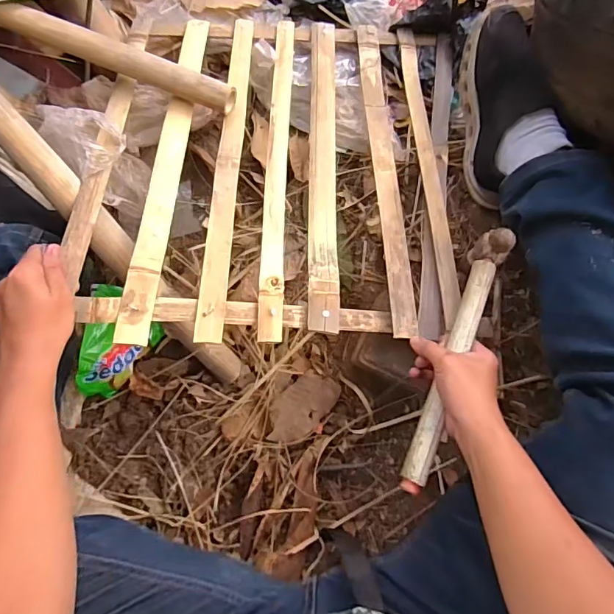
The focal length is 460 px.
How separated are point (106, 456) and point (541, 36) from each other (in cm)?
78.1

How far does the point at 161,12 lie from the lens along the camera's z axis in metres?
0.73

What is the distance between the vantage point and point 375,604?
441 mm

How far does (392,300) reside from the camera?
55.4cm

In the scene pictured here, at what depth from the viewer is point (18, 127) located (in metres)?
0.51

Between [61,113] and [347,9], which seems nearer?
[61,113]

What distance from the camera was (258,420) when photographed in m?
0.63

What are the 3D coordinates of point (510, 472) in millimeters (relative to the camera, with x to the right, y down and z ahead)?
(171, 135, 417)

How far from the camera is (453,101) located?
0.70 metres

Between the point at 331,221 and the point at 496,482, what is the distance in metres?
0.33

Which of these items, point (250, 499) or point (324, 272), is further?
point (250, 499)

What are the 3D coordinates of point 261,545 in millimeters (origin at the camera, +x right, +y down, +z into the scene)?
(-56, 287, 613)

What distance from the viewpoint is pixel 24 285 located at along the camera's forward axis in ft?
1.41

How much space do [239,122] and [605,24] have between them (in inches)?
17.29

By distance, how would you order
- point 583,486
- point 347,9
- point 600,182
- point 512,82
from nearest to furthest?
point 583,486, point 600,182, point 512,82, point 347,9

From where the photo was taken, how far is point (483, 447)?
1.435 ft

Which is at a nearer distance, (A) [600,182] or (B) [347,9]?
(A) [600,182]

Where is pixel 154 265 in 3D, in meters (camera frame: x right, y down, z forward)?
(-0.172, -0.049, 0.517)

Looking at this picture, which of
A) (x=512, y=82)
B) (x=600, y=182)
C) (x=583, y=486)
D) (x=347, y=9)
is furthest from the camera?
(x=347, y=9)

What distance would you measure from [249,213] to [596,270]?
0.44 meters

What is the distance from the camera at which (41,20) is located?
1.916ft

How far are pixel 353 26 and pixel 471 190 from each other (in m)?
0.35

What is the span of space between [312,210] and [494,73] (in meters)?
0.31
